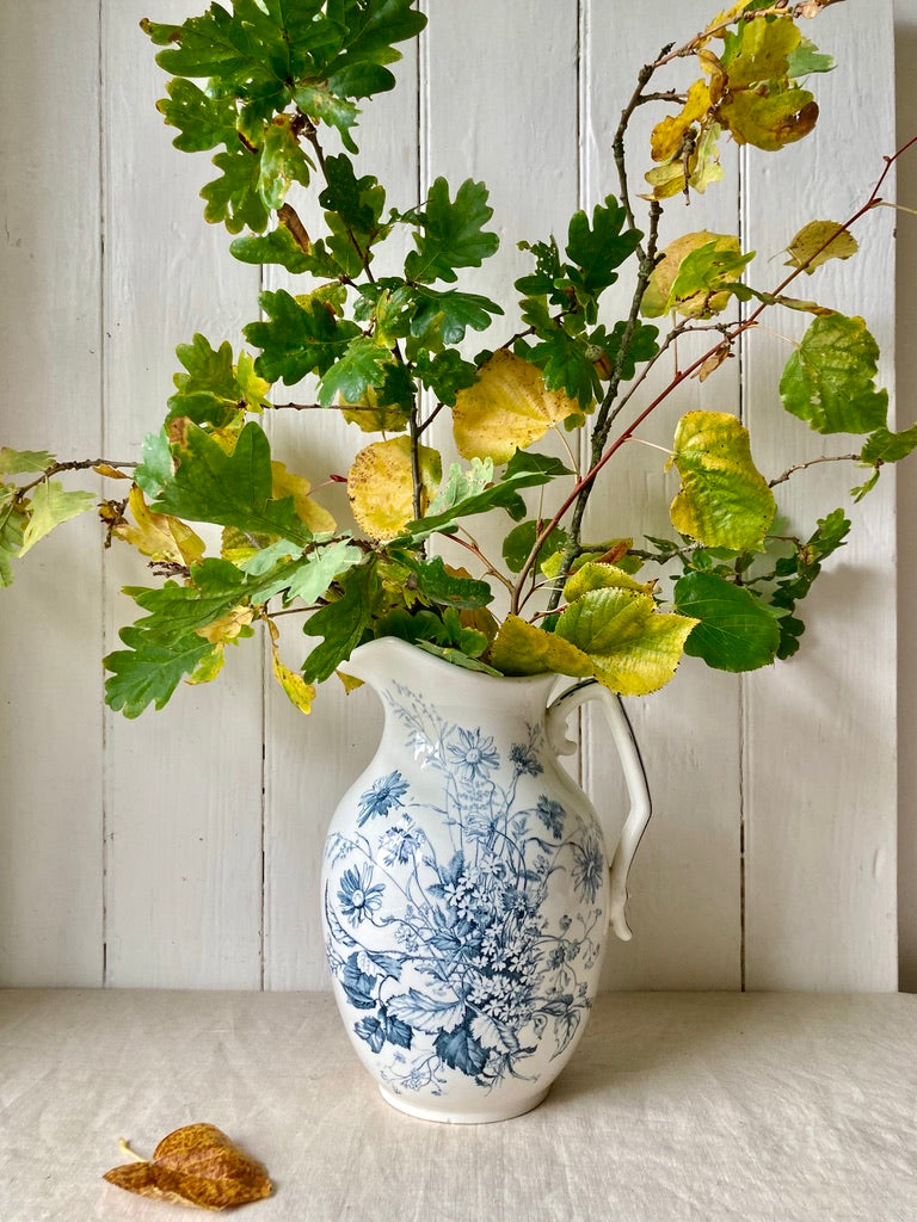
A straight line from the jug base at (463,1116) to the blue and white jug at (472,887) would be 14cm long.
A straight line from the jug handle at (628,775) to the spot at pixel (96,630) would be 40cm long.
A straight line from the spot at pixel (497,153) to the spot at pixel (84,37) would be 30cm long.
Between the jug handle and the spot at pixel (497,153), the one more in the foreground is the jug handle.
From the viewpoint of this photo, the spot at pixel (536,25) is 104cm away.
In camera coordinates, the blue and white jug at (472,887) has a depth of 84cm.
